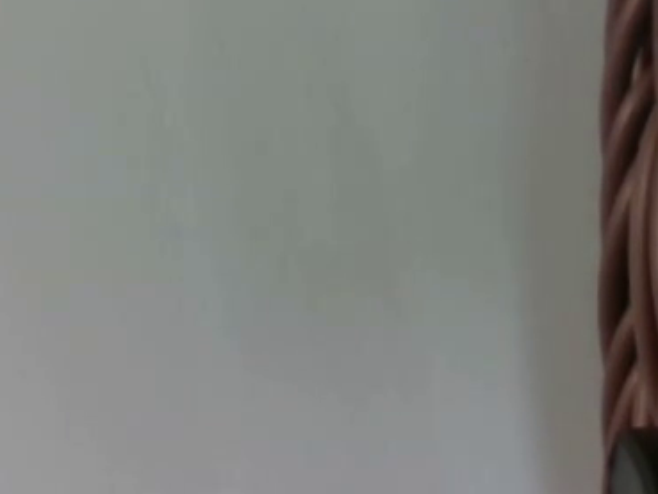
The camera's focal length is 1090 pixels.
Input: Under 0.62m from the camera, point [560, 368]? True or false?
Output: true
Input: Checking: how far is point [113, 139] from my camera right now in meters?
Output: ~0.235m
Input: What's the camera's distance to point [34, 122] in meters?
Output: ~0.231m
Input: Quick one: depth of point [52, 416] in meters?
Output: ~0.231m
